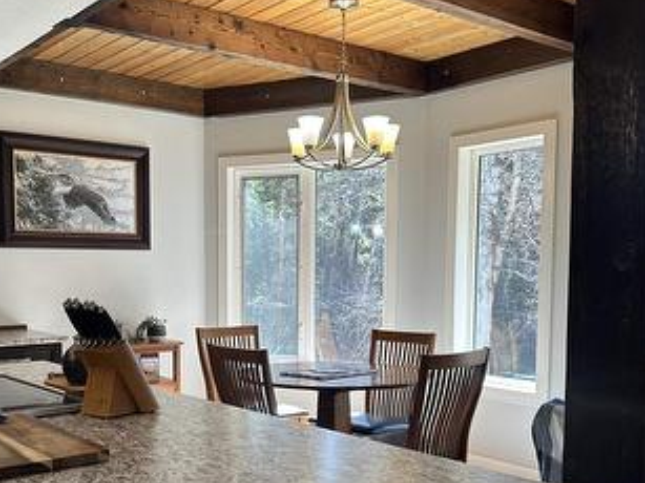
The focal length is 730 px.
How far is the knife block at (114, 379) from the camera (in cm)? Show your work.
Endpoints: (81, 402), (157, 402)
Actual size ~ 19.2 cm
Apparent size = 157 - 81 = 76 px
Depth = focal length * actual size / apparent size = 730 * 19.2 / 76 = 184.4 cm
